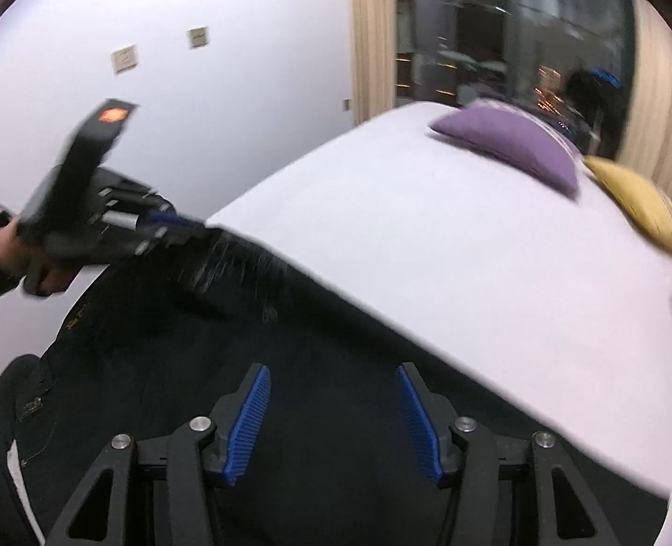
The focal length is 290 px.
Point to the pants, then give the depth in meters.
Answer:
(282, 344), 0.239 meters

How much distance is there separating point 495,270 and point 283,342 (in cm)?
26.7

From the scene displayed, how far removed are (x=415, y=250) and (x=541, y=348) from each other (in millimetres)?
190

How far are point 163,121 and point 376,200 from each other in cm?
114.6

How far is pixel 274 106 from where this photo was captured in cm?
151.4

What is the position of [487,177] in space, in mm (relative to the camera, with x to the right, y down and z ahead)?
(318, -207, 525)

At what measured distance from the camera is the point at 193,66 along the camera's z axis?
0.949m

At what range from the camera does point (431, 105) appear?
1.051 metres

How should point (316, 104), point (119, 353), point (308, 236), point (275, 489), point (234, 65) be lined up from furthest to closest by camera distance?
point (316, 104)
point (234, 65)
point (308, 236)
point (119, 353)
point (275, 489)

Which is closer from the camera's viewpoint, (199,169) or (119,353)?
(119,353)

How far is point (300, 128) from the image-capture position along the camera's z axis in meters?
1.809

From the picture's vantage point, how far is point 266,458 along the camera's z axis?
0.167 metres

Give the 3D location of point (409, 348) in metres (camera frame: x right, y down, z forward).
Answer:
(0.063, 0.064, 0.234)

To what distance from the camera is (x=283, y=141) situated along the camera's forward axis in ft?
5.684

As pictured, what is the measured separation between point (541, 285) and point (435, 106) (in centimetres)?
106.4

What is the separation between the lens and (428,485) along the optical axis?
0.500 feet

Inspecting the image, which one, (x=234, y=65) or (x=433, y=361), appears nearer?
(x=433, y=361)

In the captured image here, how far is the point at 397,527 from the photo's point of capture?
0.426 ft

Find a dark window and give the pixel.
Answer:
(493, 40)
